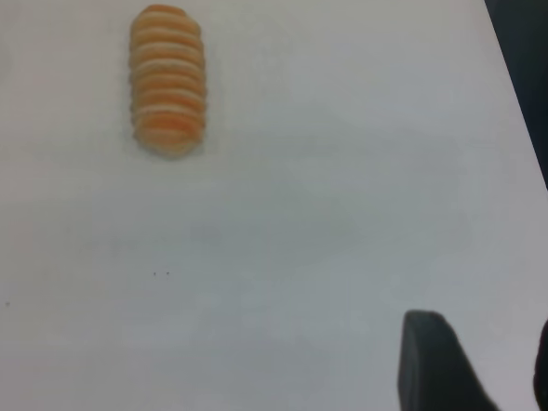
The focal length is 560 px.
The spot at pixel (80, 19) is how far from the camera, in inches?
Roughly 21.1 in
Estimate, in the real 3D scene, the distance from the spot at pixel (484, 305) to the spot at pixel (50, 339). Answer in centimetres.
Roughly 32.5 cm
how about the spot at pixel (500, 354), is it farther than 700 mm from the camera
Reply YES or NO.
NO
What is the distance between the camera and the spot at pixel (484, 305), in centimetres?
Roughly 44.5 cm
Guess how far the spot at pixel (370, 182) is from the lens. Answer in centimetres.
Roughly 48.7 cm
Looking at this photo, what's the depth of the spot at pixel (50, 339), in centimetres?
Roughly 40.3 cm
